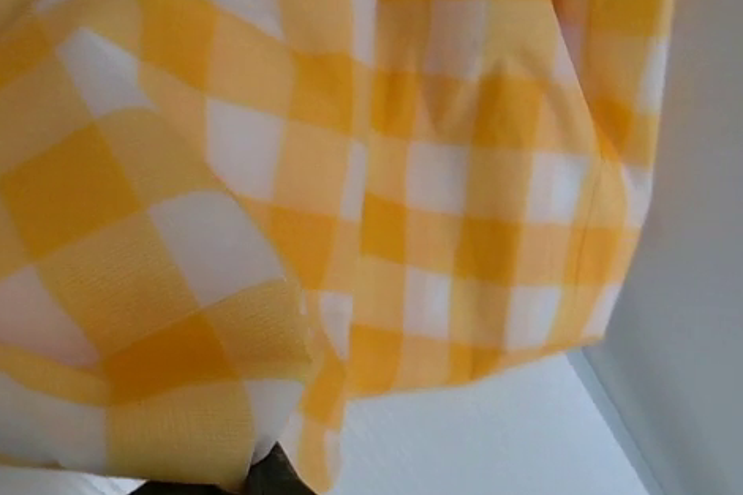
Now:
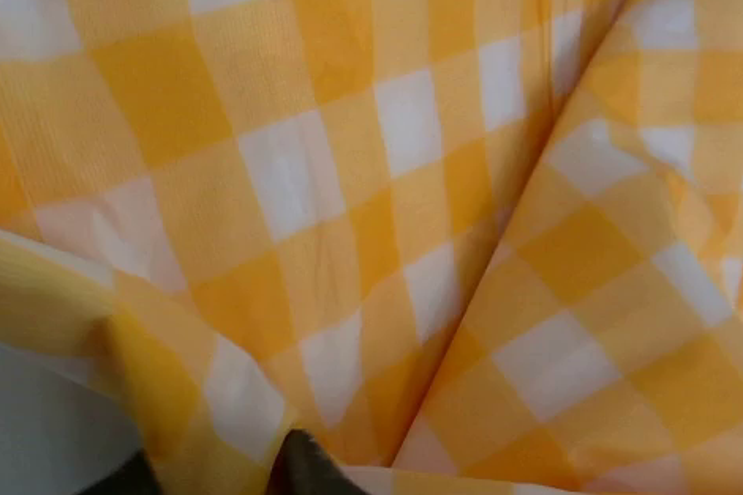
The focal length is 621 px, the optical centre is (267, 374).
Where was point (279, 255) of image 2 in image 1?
out of view
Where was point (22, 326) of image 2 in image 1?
out of view
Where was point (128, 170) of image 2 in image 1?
out of view
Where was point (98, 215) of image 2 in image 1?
out of view
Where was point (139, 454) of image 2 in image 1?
on the gripper
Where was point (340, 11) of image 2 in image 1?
out of view
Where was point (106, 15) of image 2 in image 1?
out of view
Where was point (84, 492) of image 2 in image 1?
on the gripper
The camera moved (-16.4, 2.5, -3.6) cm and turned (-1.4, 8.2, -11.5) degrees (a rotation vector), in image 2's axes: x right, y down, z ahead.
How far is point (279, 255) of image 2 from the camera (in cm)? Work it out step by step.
Match in image 1: out of view, so can't triangulate
Estimated depth ≈ 15.0 cm
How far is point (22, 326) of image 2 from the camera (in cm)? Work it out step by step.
Match in image 1: out of view, so can't triangulate
Estimated depth ≈ 11.5 cm
